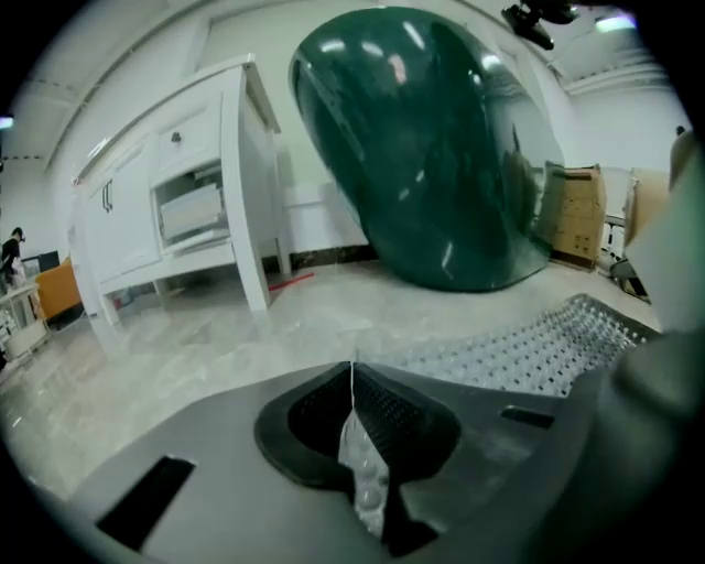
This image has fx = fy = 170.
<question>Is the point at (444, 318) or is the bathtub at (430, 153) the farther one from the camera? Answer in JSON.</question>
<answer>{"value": "point at (444, 318)"}</answer>
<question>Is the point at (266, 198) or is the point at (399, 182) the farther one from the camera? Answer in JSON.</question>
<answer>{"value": "point at (266, 198)"}</answer>
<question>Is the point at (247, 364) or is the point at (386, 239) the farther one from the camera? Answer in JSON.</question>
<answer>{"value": "point at (386, 239)"}</answer>
